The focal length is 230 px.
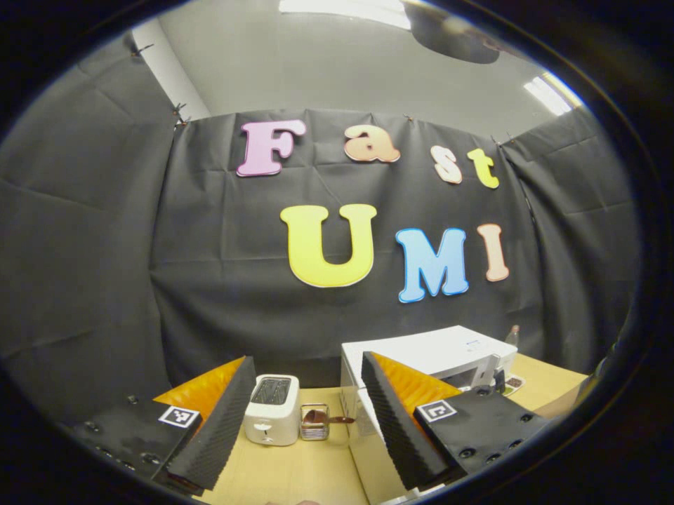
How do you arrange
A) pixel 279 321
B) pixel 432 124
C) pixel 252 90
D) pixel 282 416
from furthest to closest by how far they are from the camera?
pixel 252 90 > pixel 432 124 > pixel 279 321 > pixel 282 416

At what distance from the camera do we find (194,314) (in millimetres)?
625

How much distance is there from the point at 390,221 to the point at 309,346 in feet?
1.978

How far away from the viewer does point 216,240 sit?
699mm

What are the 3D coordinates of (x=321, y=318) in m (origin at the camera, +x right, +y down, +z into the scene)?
(-0.047, 0.252, 0.730)

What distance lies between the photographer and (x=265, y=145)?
2.731ft

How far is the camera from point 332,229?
0.814 metres

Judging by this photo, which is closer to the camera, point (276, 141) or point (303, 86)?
point (276, 141)

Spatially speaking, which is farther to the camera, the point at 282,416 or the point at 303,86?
the point at 303,86

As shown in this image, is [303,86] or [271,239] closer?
[271,239]

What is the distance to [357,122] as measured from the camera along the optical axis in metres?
0.951

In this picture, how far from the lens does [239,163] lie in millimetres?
797

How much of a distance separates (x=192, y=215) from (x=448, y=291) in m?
1.069

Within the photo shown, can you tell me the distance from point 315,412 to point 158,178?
3.538 ft

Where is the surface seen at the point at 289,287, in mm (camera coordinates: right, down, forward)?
(-156, 131, 724)

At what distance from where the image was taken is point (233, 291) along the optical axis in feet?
2.220

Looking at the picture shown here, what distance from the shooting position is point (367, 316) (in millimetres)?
766

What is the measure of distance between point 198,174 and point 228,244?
385 millimetres

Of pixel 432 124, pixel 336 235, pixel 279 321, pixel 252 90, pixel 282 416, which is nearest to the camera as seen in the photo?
pixel 282 416

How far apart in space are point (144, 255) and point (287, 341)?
23.95 inches

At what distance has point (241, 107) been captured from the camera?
1847 mm

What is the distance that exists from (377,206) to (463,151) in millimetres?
790

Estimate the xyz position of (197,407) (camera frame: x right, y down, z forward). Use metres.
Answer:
(-0.061, 0.084, 0.065)
